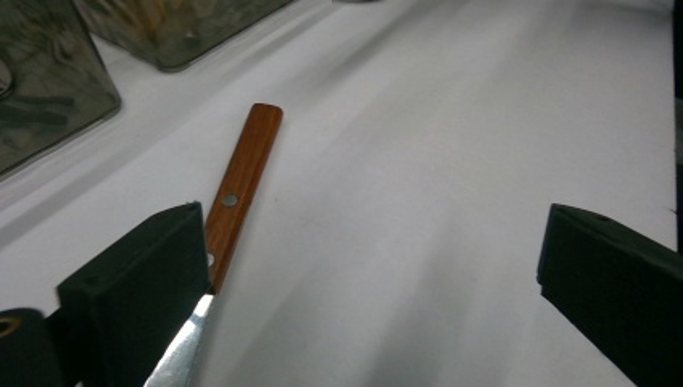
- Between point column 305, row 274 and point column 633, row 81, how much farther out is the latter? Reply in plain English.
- That's about 10.7 cm.
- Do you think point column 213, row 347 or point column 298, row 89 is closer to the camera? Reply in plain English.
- Pretty sure it's point column 213, row 347.
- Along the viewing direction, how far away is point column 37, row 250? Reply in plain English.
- About 13.2 cm from the camera.
